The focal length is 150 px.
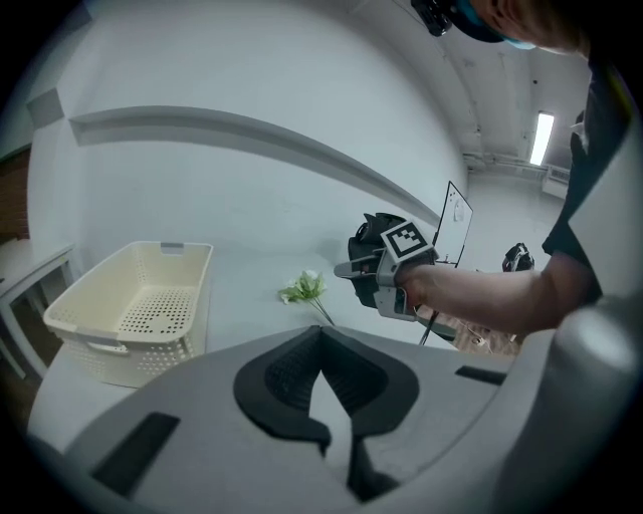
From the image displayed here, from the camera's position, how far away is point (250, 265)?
64.2 cm

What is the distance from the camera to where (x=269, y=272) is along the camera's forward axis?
2.041 feet

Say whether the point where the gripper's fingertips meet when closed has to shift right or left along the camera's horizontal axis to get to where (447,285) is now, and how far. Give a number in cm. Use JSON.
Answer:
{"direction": "right", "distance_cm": 17.5}

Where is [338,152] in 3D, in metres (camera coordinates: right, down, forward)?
(0.111, -0.729, 0.948)

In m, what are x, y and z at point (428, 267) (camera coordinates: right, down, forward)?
(0.172, 0.020, 0.217)

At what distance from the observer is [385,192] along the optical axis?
148.0cm

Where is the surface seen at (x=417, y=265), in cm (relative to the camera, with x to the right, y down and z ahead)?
(15.7, 1.7, 22.7)

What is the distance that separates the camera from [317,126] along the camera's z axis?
0.798m

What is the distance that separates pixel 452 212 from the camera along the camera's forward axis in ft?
4.753

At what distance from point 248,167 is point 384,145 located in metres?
1.140

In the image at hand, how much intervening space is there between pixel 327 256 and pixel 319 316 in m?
0.925

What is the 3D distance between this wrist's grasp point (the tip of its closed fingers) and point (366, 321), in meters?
0.388

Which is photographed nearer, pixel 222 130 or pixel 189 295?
pixel 189 295

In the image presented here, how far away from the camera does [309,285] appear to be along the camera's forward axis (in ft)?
1.590

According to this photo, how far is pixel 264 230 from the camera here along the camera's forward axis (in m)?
0.988

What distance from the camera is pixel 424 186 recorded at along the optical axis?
1646 mm

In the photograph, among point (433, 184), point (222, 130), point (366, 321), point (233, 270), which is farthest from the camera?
point (433, 184)

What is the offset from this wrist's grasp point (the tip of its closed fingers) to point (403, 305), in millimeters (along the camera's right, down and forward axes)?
(122, 28, 110)

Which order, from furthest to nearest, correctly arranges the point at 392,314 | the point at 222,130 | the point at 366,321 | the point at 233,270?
the point at 222,130, the point at 233,270, the point at 366,321, the point at 392,314

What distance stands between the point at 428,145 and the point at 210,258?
2478 millimetres

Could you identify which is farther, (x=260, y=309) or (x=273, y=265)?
(x=273, y=265)

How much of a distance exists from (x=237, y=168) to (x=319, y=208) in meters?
0.645

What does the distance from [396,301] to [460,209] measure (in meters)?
2.276

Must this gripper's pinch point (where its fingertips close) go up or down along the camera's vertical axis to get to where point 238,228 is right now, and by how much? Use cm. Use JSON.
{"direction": "up", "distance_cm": 22.6}

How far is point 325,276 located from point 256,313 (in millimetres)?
390

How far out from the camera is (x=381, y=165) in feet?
3.834

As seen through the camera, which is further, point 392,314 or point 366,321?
point 366,321
